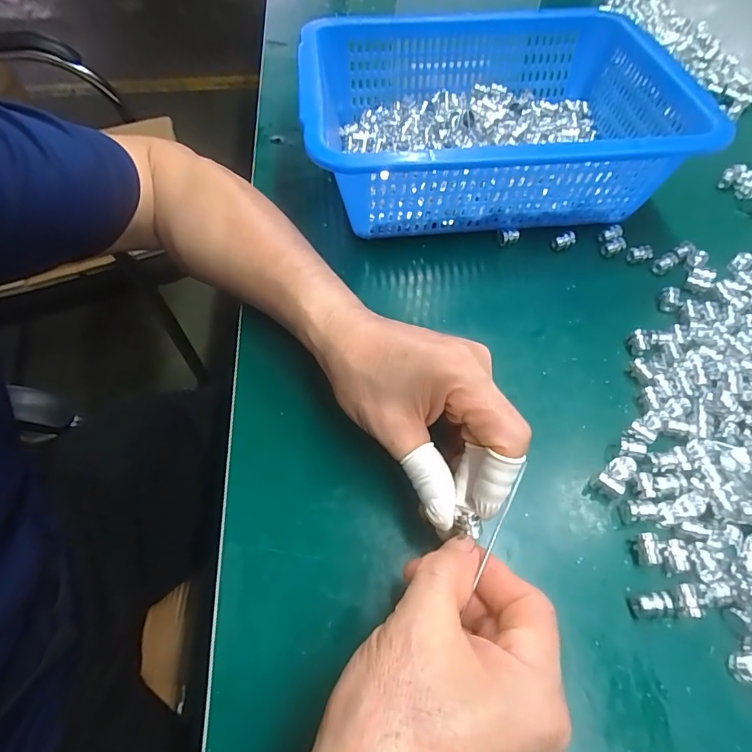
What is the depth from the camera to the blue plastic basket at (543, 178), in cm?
40.4
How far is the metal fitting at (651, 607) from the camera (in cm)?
24.2
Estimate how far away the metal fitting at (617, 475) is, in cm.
27.9
